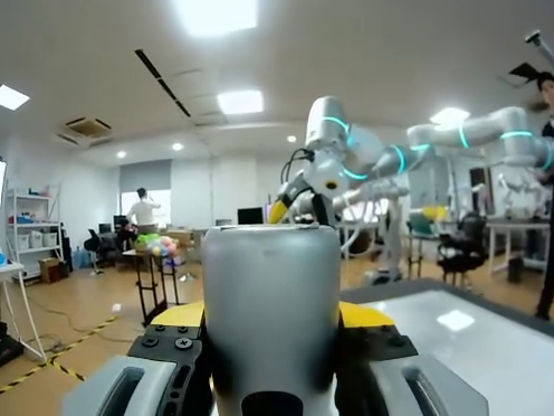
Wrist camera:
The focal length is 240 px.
- the surface at [245, 159] vs the surface at [277, 270] farther: the surface at [245, 159]
- distance from camera to the surface at [222, 350]: 0.07 metres
- farther from lens, the surface at [304, 100] or the surface at [241, 5]: the surface at [304, 100]
- range the surface at [241, 5] to the surface at [245, 159]: 3.59 metres
- the surface at [331, 330] camera range: 0.08 metres
- the surface at [89, 257] z-depth: 3.83 metres
